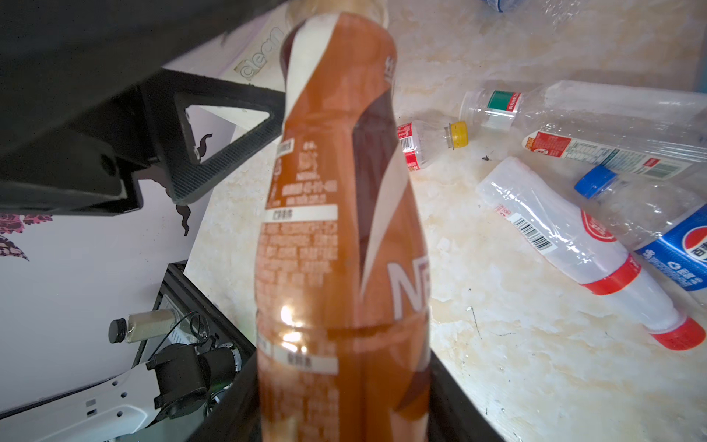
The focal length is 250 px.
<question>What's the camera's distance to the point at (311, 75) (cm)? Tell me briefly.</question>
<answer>The distance from the camera to the point at (311, 75) is 6.7 centimeters.</answer>
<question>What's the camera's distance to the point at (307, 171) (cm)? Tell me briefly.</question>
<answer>The distance from the camera to the point at (307, 171) is 6.2 centimeters.</answer>
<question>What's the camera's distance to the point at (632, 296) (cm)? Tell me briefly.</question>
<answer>The distance from the camera to the point at (632, 296) is 21.6 centimeters.</answer>
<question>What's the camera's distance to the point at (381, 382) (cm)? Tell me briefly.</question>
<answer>The distance from the camera to the point at (381, 382) is 5.7 centimeters.</answer>
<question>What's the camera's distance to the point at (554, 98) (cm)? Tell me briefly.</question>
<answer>The distance from the camera to the point at (554, 98) is 26.7 centimeters.</answer>
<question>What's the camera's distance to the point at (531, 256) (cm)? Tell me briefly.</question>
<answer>The distance from the camera to the point at (531, 256) is 28.6 centimeters.</answer>
